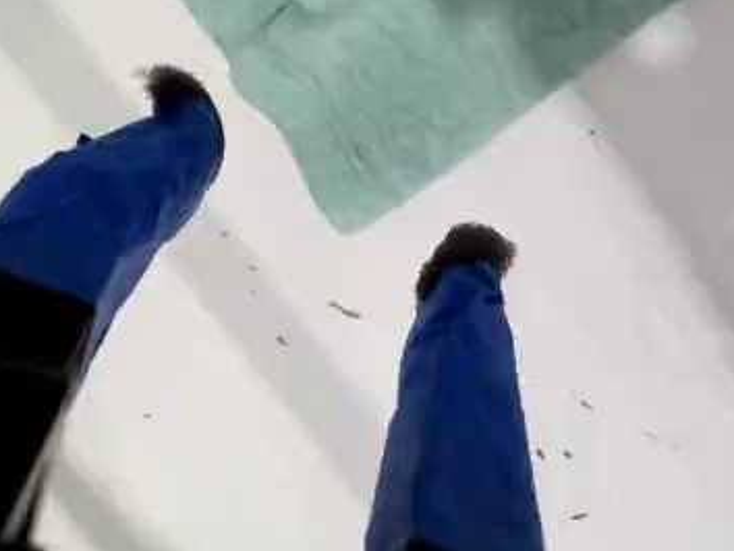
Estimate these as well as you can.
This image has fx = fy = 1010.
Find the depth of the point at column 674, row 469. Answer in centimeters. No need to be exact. ~29cm
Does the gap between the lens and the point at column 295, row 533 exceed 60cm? no
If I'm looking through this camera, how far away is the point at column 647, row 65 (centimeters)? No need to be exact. ~24cm
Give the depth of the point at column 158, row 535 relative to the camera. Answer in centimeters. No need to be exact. ~43cm
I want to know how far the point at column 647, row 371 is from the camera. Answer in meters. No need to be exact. ~0.28m
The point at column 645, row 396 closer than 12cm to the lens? no
